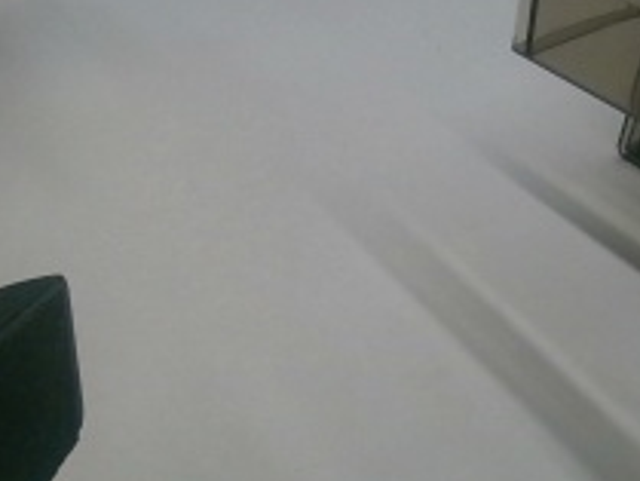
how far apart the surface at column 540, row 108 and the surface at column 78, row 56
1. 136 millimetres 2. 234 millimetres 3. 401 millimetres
2. 234 millimetres
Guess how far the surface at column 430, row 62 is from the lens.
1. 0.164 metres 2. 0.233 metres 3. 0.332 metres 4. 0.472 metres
3. 0.332 metres
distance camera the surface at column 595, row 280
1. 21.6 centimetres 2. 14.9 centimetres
1. 21.6 centimetres
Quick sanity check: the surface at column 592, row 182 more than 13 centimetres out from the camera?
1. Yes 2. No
1. Yes
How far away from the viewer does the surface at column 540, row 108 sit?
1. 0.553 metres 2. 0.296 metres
2. 0.296 metres
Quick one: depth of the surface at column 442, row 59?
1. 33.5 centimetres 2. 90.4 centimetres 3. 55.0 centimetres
1. 33.5 centimetres
